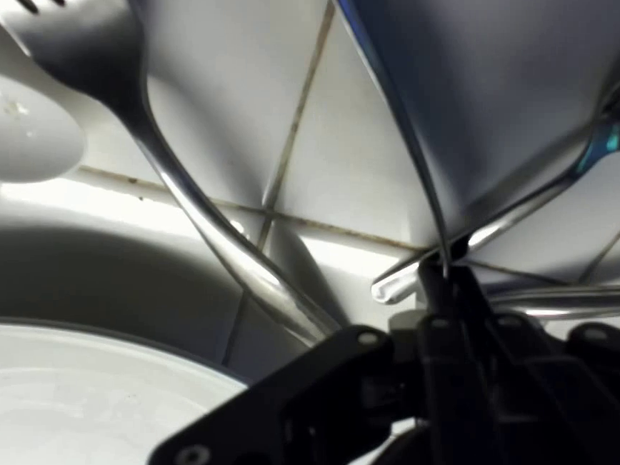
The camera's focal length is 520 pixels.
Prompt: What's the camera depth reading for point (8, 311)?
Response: approx. 19.4 cm

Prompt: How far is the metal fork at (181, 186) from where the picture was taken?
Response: approx. 14.1 cm

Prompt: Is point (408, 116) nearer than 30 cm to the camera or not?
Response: yep

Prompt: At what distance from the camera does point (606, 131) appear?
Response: approx. 12.7 cm

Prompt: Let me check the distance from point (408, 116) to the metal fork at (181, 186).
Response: approx. 6.3 cm

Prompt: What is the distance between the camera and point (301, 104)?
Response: approx. 13.6 cm

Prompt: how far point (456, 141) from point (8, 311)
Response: approx. 16.4 cm

